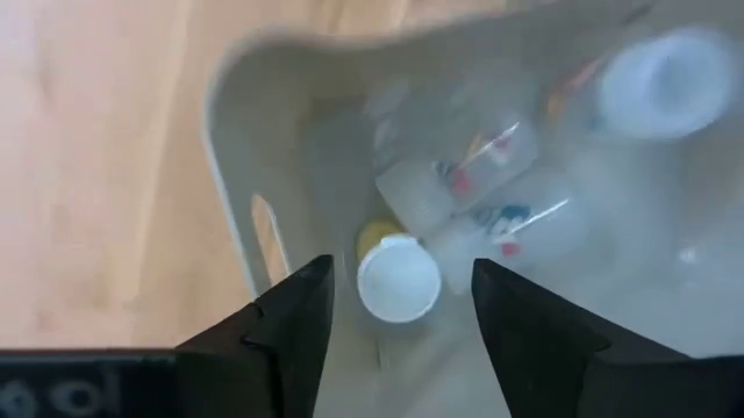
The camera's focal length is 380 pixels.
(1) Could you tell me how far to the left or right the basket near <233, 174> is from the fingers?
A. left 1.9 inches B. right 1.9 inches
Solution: A
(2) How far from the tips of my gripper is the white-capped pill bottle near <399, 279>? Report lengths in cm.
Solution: 0.8 centimeters.
